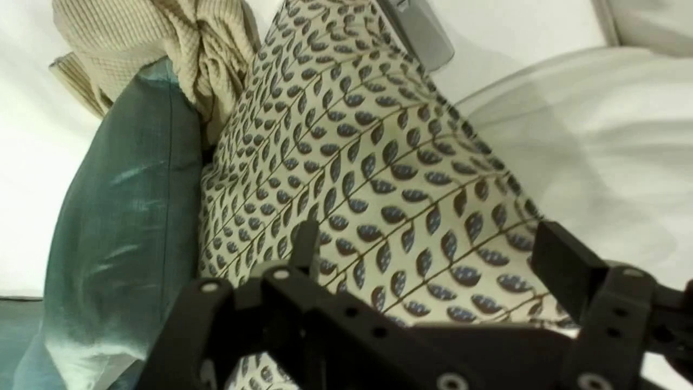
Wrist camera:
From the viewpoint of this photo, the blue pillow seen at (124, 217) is 41.2 cm away.
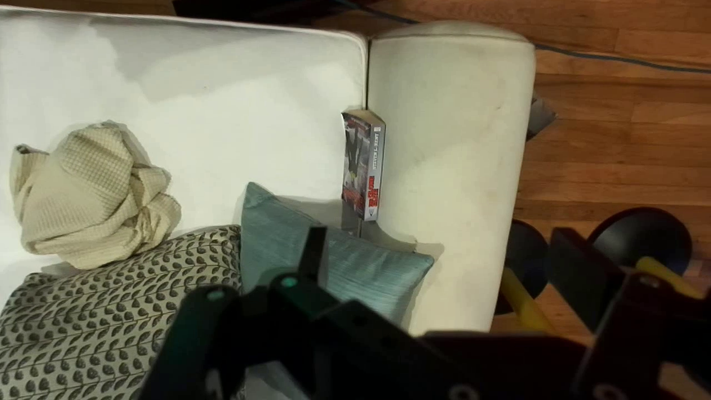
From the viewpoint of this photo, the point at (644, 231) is 131.7 cm away.
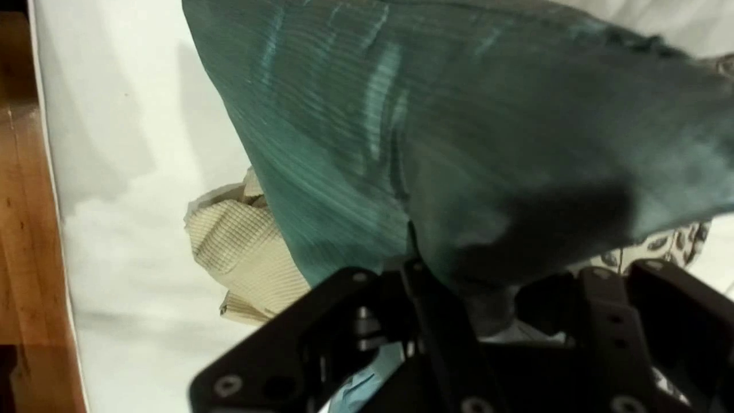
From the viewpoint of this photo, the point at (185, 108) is 55.9 cm away.
